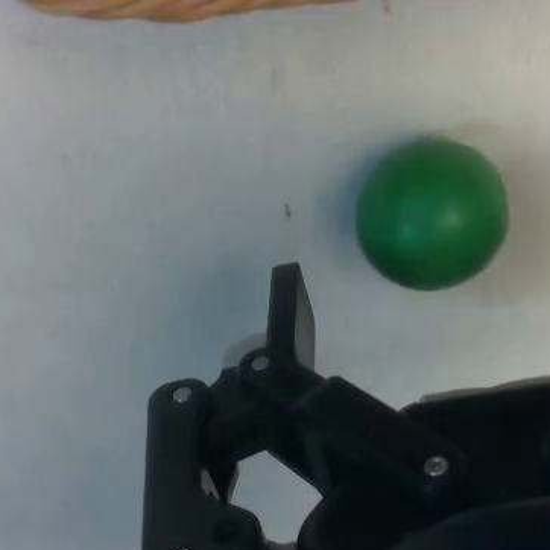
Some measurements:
- true width of the ball (cm): 4.3
- camera depth of the ball (cm): 25.0
